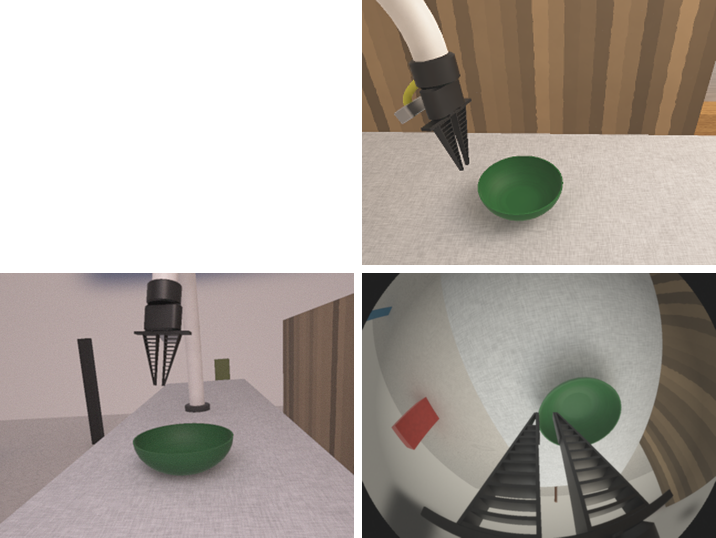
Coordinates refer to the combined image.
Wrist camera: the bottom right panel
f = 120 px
Give the 3D distance separating the bowl at (581, 408) and the point at (570, 338).
~16.4 centimetres
which is deeper the point at (643, 442) or the bowl at (581, 408)
the point at (643, 442)
what is distance of the point at (586, 392) to the camera
~25.1 centimetres
